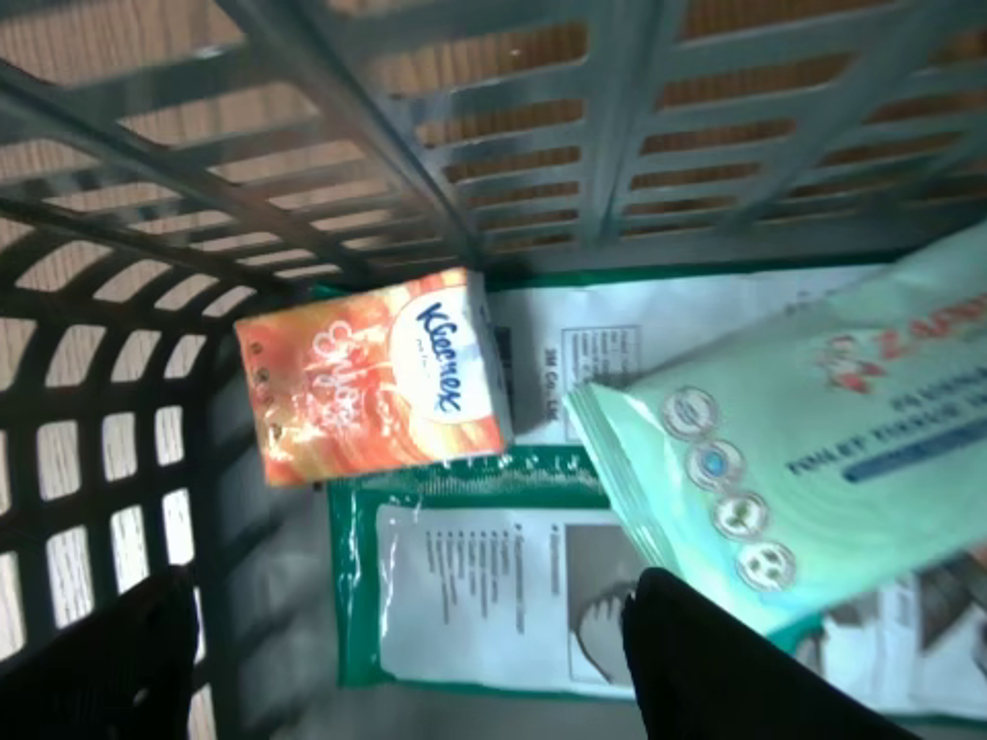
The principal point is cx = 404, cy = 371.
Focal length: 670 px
If the gripper's fingertips are the origin and the axes are the camera's (x right, y up, z backward), what are the orange Kleenex pack's coordinates in centimeters?
[-0.8, 3.1, -9.2]
Starting at the gripper's fingertips, how far do you go along each camera axis (x right, y up, z backward) to get to the green Zappy wipes packet? Answer in centimeters as x, y, z.
[11.2, 1.4, -7.6]
